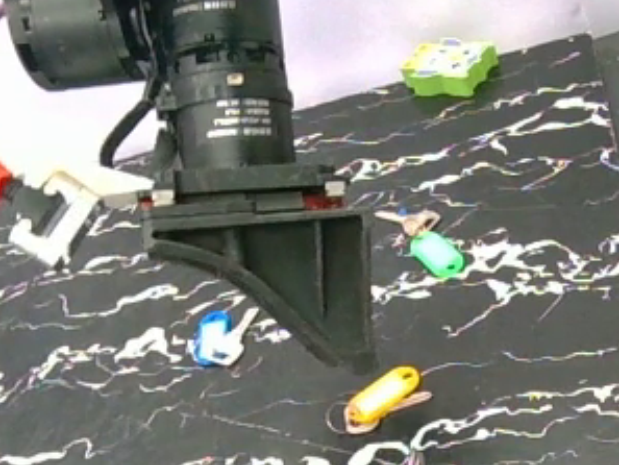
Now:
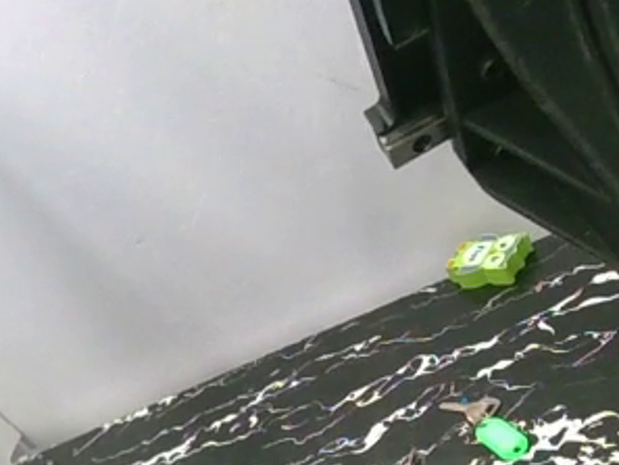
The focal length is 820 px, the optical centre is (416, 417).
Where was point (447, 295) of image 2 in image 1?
[398, 99]
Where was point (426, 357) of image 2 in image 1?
[367, 161]
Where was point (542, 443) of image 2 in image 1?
[478, 264]
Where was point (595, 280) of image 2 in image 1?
[557, 104]
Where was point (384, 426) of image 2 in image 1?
hidden
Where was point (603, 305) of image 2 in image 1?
[562, 131]
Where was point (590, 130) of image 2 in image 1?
moved
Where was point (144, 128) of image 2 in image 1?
out of view
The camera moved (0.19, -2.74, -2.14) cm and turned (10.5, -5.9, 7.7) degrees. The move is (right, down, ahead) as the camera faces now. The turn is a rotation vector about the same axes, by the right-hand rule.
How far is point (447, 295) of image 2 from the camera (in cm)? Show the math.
Same point in image 1: (398, 99)
Lens distortion: small
Corrected for the turn = (398, 99) rotated by (-10.5, 5.9, -7.7) degrees = (451, 261)
Parallax in y = 261 - 295 = -34 px
Pixels from centre = 261 - 417 = -156 px
Depth = (focal length * move down - pixels from centre * move ahead) / parallax = (820 * (-2.74) - (-156) * (-2.14)) / (-34) = (-2246.8 - 333.84) / (-34) = -2580.64 / (-34) = 75.9 cm
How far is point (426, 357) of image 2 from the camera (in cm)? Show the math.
Same point in image 1: (367, 161)
Lens distortion: small
Corrected for the turn = (367, 161) rotated by (-10.5, 5.9, -7.7) degrees = (429, 322)
Parallax in y = 322 - 357 = -35 px
Pixels from centre = 322 - 417 = -95 px
Depth = (focal length * move down - pixels from centre * move ahead) / parallax = (820 * (-2.74) - (-95) * (-2.14)) / (-35) = (-2246.8 - 203.3) / (-35) = -2450.1 / (-35) = 70.0 cm
